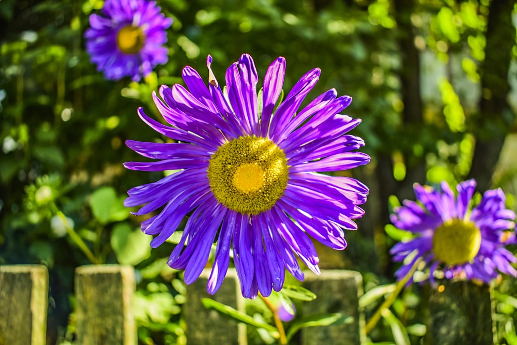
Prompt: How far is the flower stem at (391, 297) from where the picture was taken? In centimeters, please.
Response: 33.9cm

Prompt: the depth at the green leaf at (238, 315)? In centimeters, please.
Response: 30.4cm

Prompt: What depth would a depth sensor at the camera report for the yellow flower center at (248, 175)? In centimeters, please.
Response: 26.9cm

